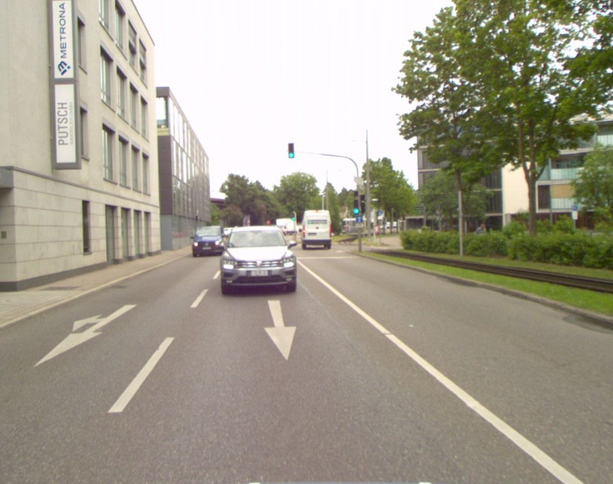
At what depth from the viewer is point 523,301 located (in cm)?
1143

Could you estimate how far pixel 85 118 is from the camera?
1881cm

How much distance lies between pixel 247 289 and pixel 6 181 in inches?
272

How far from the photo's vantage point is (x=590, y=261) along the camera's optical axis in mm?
16387

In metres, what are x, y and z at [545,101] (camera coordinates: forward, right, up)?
(19.60, 8.67, 5.21)

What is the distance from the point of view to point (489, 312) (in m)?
10.6

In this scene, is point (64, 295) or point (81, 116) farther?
point (81, 116)

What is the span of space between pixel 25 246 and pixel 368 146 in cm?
3894

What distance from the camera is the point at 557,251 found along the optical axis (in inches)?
704

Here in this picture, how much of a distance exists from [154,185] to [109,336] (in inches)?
1000

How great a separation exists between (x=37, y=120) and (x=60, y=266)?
4642 millimetres

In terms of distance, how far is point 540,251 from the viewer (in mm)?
18775

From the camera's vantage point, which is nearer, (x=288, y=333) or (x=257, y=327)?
(x=288, y=333)

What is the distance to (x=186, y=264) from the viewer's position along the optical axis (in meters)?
24.4

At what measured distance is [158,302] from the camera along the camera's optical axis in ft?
38.0

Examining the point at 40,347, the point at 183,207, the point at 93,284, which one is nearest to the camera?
the point at 40,347

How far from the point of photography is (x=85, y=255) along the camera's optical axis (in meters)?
18.0

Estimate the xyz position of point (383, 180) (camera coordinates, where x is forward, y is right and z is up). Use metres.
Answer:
(67.78, 9.69, 8.15)

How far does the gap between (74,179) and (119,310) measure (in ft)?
27.7

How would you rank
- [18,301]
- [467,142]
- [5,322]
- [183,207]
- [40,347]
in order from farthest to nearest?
[183,207]
[467,142]
[18,301]
[5,322]
[40,347]

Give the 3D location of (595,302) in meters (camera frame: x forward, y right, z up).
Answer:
(10.84, 5.71, -1.21)

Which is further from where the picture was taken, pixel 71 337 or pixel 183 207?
pixel 183 207

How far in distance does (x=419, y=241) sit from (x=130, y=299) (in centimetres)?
2150
